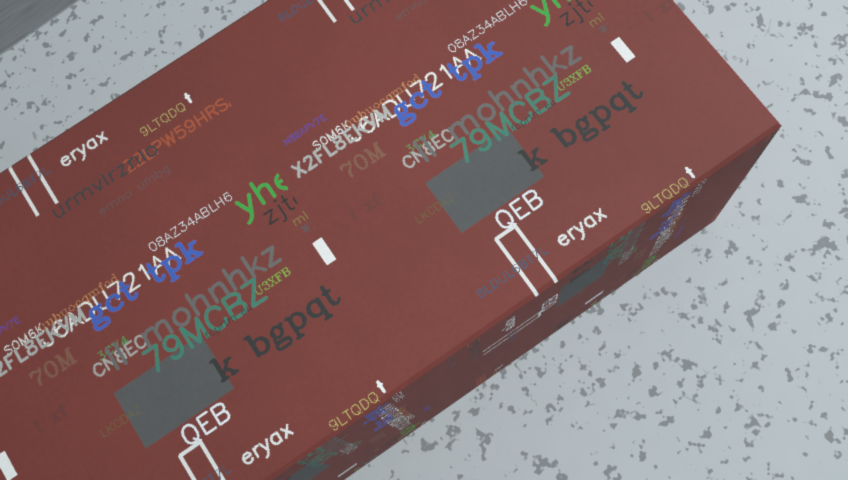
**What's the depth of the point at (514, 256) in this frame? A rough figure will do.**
19 centimetres

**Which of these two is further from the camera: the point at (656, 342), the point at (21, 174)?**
the point at (656, 342)

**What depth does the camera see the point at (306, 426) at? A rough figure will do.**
18 centimetres

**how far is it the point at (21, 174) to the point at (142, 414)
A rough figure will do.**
6 centimetres

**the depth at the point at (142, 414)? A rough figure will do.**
18 centimetres

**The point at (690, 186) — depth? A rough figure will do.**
19 centimetres

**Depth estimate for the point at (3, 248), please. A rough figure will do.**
20 centimetres

